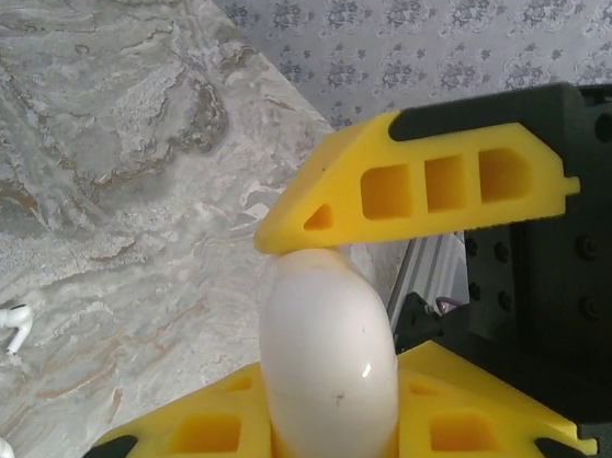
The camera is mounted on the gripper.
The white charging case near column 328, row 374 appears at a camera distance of 59 millimeters.
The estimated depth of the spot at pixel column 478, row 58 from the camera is 574 millimeters.
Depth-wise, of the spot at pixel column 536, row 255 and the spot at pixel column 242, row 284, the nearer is the spot at pixel column 536, row 255.
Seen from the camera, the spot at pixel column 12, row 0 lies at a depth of 407 millimeters.
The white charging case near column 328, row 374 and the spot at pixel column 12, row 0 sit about 497 millimeters from each other.
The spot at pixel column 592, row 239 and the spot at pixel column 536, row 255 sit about 21 millimeters from each other.
